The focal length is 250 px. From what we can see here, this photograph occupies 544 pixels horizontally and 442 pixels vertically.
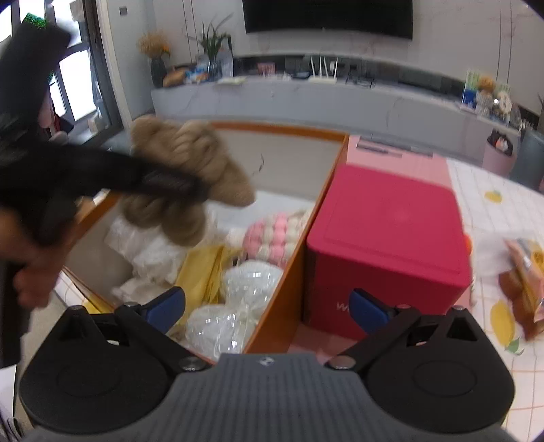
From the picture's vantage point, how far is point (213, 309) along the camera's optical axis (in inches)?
8.18

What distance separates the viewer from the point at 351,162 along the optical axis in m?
0.456

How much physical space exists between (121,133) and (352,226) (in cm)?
256.4

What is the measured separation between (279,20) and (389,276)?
192.6 cm

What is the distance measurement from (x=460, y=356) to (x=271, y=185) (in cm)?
35.5

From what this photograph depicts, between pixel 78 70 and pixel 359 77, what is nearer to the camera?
pixel 359 77

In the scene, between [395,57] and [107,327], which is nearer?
[107,327]

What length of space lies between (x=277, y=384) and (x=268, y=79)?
1.941 meters

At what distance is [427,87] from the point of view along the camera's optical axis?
1.332 m

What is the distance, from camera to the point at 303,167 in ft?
1.115

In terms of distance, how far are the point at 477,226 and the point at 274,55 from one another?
1.920 meters

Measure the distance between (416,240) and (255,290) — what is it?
0.135m

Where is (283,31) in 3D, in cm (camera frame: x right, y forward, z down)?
(11.1, 147.3, -145.9)

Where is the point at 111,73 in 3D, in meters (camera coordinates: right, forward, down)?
(-1.446, 1.701, -1.431)

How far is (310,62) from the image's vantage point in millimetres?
1555

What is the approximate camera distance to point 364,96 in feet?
4.553

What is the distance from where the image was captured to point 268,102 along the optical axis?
1695mm

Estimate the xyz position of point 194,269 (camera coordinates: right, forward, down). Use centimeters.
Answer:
(-7.6, 25.5, 4.3)

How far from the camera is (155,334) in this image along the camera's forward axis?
0.218ft

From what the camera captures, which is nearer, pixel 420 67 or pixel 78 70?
pixel 420 67

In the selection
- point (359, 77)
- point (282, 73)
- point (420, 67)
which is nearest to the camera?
point (420, 67)

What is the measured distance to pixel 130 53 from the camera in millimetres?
1723

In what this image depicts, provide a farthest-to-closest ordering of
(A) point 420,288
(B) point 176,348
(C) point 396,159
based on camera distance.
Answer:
(C) point 396,159, (A) point 420,288, (B) point 176,348
